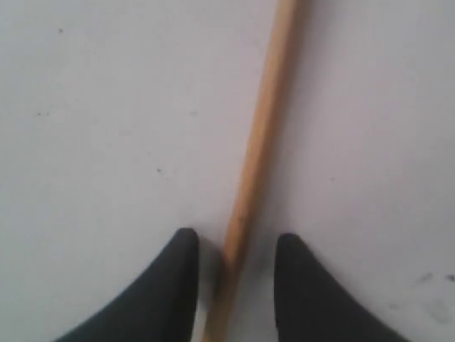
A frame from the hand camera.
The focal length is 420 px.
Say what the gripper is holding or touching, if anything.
Nothing clearly held; a thin wooden stick lies between the fingers
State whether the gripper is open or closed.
Open, with a gap between the fingers
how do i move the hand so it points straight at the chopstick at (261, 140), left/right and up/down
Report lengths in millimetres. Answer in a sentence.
It needs 7 mm to the right and 39 mm up.
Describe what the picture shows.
A thin, light brown wooden stick runs diagonally across a pale, speckled surface, with two dark gripper fingers on either side of its lower end.
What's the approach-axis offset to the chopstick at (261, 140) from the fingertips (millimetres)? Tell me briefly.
12 mm or so.
